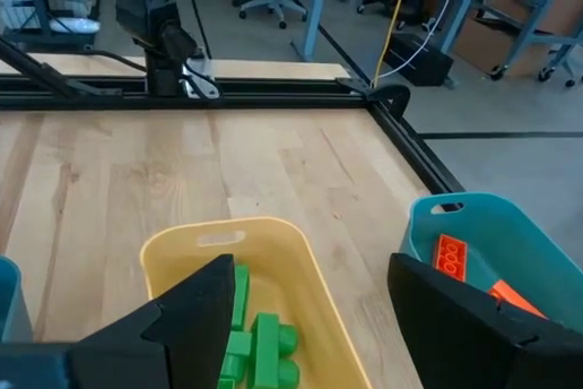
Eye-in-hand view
[request] Robot, how far up or down in your own frame do you need to shift to line up with the green block located at column 243, row 316? Round it.
[reply] down: 15cm
[request] Give me the range from the camera to the orange block located at column 451, row 248. Round it.
[reply] ~42cm
[request] Looking at the image, is the green block located at column 243, row 316 situated on the gripper's left or right?
[reply] left
[request] What's the forward offset of the yellow bin located at column 266, row 242 from the fingertips along the tool axis? Round it.
[reply] ~22cm
